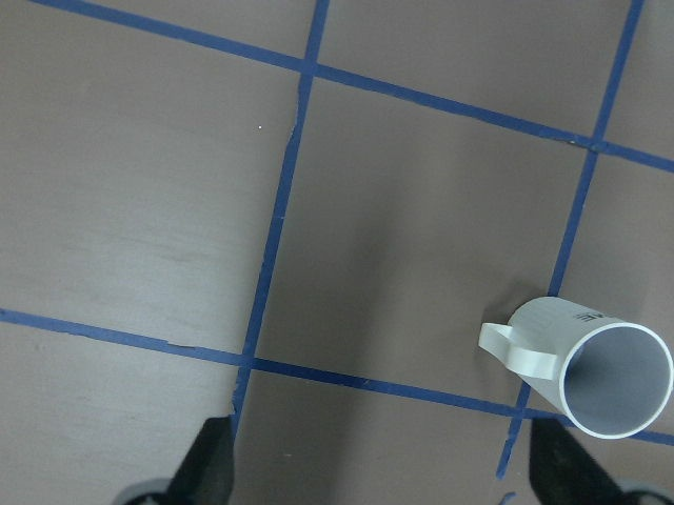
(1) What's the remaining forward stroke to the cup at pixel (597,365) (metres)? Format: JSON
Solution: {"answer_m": 0.225}
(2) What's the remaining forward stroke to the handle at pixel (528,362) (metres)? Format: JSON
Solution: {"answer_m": 0.169}
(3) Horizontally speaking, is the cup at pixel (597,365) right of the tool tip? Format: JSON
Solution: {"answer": true}
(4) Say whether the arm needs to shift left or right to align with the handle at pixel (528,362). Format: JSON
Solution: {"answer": "right"}
